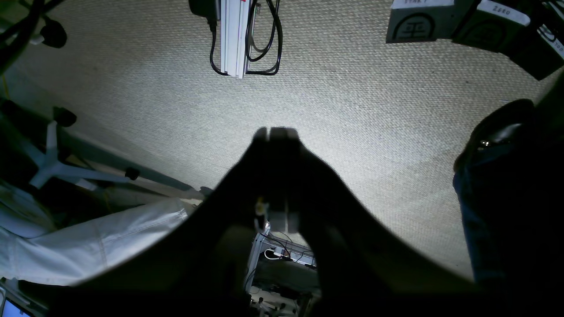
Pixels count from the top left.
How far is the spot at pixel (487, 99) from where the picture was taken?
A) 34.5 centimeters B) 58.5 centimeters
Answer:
B) 58.5 centimeters
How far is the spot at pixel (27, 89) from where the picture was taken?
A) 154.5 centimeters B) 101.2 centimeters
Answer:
B) 101.2 centimeters
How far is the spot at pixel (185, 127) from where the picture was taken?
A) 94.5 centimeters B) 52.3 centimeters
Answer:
A) 94.5 centimeters
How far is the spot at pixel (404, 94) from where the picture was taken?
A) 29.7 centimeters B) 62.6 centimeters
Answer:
B) 62.6 centimeters
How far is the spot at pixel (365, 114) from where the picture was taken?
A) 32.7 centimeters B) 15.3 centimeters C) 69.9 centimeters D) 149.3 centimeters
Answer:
C) 69.9 centimeters
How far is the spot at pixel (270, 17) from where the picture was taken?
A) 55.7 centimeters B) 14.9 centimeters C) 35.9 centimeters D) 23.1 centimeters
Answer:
A) 55.7 centimeters
